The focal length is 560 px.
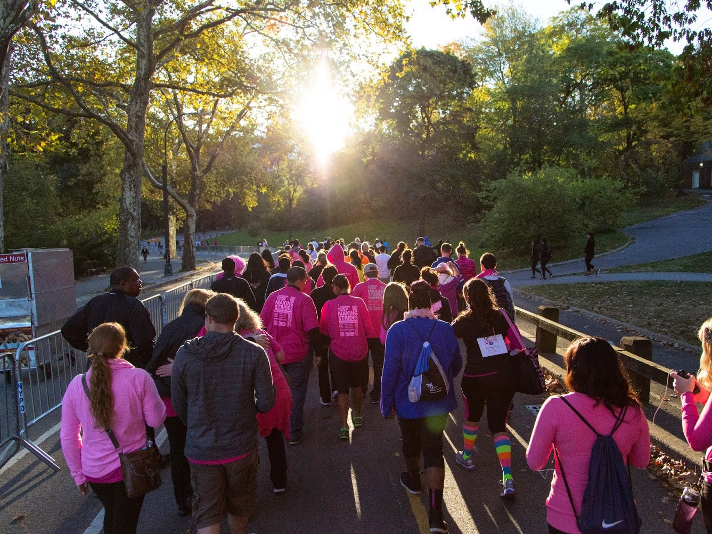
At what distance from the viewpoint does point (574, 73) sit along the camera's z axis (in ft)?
156

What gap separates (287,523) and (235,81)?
69.7ft

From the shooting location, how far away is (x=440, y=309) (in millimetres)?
6876

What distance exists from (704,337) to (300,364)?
3.93 metres

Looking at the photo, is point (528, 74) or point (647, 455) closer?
point (647, 455)

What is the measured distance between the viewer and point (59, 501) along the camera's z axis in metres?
5.12

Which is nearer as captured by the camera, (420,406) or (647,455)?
(647,455)

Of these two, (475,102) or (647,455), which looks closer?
(647,455)

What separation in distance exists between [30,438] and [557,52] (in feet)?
175

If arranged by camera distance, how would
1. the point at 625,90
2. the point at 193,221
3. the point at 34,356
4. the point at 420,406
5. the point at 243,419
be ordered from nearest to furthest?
the point at 243,419 → the point at 420,406 → the point at 34,356 → the point at 193,221 → the point at 625,90

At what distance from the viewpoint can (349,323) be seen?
19.8ft

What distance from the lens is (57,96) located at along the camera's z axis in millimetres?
22488

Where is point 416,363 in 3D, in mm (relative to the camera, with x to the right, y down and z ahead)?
(453, 720, 4170)

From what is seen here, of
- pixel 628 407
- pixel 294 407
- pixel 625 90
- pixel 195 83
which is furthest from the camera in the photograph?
pixel 625 90

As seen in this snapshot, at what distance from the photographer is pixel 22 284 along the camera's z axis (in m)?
10.0

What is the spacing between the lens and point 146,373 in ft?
12.0

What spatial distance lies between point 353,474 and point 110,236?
37.8 metres

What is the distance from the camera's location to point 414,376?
13.6 ft

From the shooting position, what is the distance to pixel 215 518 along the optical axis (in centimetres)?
358

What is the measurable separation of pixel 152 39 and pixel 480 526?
20151 millimetres

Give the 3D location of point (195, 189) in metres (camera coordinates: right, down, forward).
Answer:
(-10.27, -4.99, 36.86)

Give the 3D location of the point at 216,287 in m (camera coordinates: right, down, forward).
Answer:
(-1.78, 0.26, 7.33)

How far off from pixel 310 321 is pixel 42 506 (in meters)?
2.83
